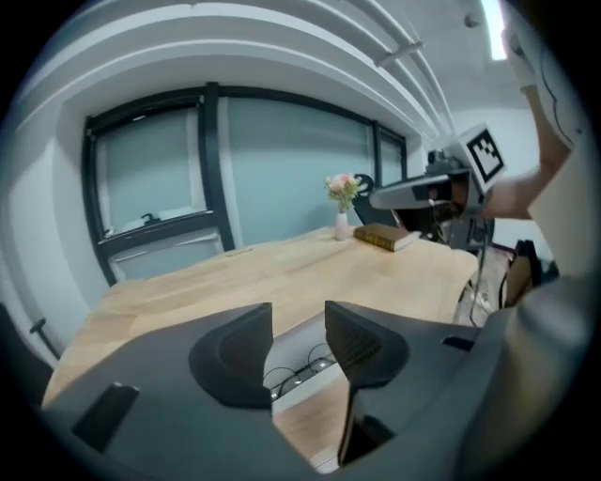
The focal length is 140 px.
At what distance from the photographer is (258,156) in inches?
35.67

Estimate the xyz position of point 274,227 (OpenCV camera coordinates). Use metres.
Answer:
(-0.190, -0.077, 1.099)

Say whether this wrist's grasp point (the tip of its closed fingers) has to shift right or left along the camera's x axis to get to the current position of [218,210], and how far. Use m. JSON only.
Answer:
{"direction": "left", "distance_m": 0.488}

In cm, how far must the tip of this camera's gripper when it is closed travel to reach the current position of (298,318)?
19.1

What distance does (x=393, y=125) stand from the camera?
1.318m

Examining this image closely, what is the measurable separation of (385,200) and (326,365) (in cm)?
24.7

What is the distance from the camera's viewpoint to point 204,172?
2.290 feet

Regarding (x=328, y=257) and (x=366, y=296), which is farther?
(x=328, y=257)

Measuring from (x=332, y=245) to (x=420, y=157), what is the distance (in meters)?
2.347

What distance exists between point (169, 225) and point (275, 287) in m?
0.798

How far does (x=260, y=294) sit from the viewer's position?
34.4 cm

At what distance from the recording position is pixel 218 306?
305 millimetres

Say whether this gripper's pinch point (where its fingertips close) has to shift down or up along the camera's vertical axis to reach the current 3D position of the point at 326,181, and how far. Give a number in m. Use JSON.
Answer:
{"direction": "up", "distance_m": 0.320}

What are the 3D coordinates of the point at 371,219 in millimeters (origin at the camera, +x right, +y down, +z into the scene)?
(470, -118, 854)

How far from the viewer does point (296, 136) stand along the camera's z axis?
99.4 cm

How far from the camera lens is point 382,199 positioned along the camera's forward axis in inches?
6.26

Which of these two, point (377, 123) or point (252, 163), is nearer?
point (252, 163)

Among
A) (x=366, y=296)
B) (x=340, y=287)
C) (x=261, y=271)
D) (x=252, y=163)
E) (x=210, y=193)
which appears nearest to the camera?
(x=366, y=296)

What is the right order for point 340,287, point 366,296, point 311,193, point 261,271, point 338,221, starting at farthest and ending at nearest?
point 311,193 → point 338,221 → point 261,271 → point 340,287 → point 366,296

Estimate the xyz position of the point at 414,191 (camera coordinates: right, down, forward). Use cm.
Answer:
(12.6, -5.0, 12.4)

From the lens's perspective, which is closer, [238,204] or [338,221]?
[338,221]

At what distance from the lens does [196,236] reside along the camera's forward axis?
0.801 meters

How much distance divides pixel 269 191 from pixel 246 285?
78.9 centimetres

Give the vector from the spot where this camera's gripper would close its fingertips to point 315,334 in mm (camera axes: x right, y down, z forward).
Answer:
(23, 122, 114)

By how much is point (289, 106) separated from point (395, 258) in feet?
4.212

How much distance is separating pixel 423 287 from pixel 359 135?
167.0 cm

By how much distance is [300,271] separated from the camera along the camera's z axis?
1.405ft
